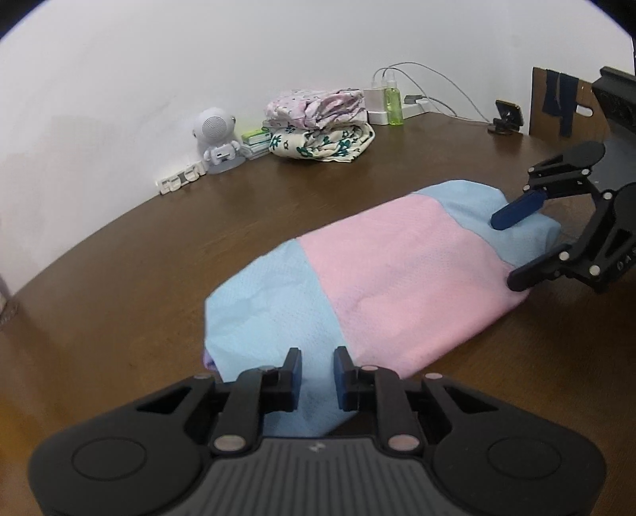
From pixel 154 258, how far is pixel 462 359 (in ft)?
1.173

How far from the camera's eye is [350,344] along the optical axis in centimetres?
17.1

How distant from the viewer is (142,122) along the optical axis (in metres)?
0.463

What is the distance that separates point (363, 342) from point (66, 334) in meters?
0.349

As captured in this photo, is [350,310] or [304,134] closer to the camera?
[350,310]

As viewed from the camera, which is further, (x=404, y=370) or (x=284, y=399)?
(x=404, y=370)

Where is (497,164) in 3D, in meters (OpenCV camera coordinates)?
(0.276, -0.190, 0.367)

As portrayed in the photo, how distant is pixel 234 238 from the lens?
1.071 feet

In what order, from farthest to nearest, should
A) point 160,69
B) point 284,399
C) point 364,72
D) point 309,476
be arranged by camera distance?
point 364,72
point 160,69
point 284,399
point 309,476

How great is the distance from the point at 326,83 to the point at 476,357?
707 mm

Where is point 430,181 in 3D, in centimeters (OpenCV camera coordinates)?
(14.5, -13.6, 34.5)

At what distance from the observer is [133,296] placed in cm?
28.5

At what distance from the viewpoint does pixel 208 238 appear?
34.2cm

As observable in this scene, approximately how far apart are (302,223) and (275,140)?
0.844 feet

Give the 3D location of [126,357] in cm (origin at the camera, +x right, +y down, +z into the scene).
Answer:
(-17.0, 6.2, 21.8)

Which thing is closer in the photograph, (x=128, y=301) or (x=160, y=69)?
(x=128, y=301)

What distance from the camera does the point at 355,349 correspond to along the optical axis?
169 millimetres

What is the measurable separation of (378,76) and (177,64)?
0.508 metres

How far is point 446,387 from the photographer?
0.086 m

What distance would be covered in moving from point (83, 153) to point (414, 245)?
0.650 meters

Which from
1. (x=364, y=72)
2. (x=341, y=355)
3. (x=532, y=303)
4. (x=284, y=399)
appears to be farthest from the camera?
(x=364, y=72)

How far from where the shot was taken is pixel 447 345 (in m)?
0.168

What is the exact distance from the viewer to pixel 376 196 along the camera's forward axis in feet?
1.104
